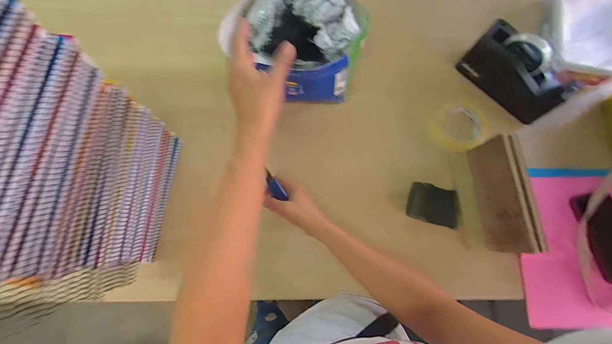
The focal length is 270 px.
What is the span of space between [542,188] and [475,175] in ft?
1.124

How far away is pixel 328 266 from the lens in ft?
1.852

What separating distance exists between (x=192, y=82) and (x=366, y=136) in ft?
1.723

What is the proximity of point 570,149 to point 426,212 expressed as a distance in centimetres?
47.8

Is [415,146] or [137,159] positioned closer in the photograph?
[137,159]

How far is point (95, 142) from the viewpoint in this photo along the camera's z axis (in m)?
0.345

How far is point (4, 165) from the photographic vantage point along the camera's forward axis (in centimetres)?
24.1

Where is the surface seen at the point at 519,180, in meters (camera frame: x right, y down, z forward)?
(0.348, 0.015, 0.444)

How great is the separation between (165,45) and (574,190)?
1.114 m

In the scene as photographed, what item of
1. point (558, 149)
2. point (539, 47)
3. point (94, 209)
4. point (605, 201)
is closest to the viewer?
point (94, 209)

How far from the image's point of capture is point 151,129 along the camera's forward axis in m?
0.475

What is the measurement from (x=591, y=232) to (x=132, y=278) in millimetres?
879

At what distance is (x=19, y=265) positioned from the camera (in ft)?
0.873

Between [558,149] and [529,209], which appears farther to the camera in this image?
[558,149]

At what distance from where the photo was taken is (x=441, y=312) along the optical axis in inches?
14.24

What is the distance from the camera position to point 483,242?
0.520 metres

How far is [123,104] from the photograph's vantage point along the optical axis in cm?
39.1

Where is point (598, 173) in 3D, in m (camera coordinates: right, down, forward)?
(0.653, 0.004, 0.607)

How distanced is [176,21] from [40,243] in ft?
2.212

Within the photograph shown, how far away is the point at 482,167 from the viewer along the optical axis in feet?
1.670

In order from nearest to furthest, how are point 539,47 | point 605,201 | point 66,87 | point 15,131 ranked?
point 15,131 < point 66,87 < point 539,47 < point 605,201

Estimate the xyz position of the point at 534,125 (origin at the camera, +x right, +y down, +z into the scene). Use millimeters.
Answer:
(517, -106, 616)
